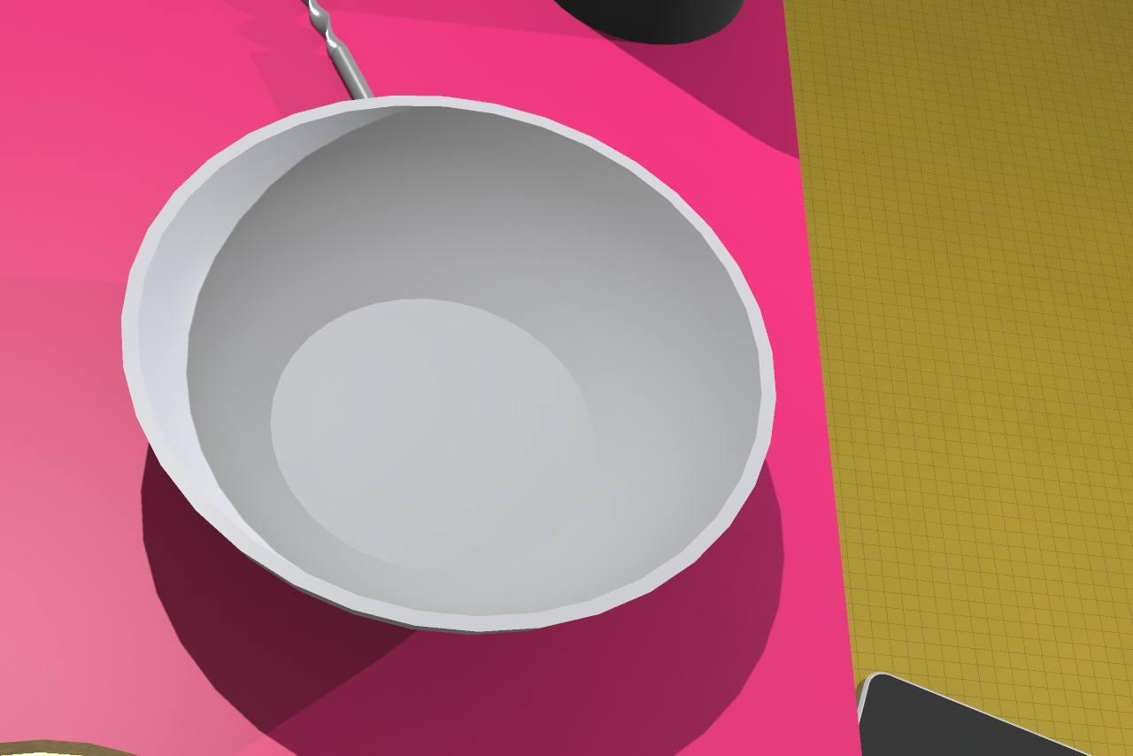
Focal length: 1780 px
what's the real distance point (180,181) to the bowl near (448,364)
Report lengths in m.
0.077 meters

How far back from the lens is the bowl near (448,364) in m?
0.384 meters

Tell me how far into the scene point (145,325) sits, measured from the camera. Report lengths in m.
0.338 meters

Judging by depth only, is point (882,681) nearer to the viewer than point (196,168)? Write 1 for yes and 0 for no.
0

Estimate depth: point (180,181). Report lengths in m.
0.403 meters

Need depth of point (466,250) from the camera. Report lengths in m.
0.394 meters

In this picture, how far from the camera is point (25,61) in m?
0.415 meters

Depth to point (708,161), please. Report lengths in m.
0.441 meters

